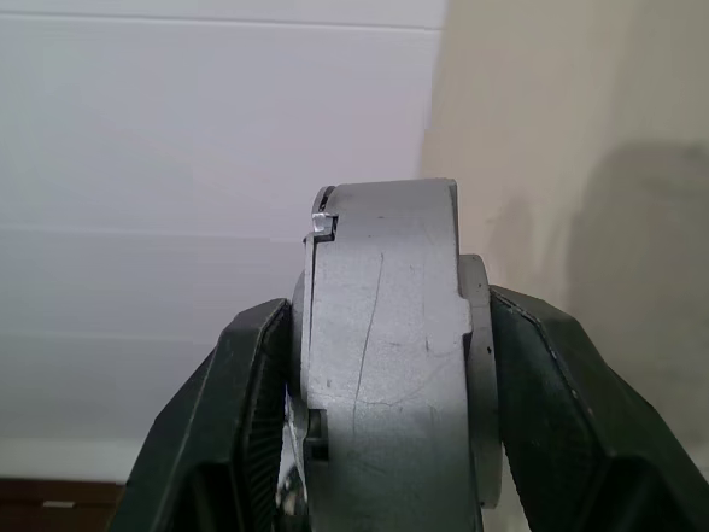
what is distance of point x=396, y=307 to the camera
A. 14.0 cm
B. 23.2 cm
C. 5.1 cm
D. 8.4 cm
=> D
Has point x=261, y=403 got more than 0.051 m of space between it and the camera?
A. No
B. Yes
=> B
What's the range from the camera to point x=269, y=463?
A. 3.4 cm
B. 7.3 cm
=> B
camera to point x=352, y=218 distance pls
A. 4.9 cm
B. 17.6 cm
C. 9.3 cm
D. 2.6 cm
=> C
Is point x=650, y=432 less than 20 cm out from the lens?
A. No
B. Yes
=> B
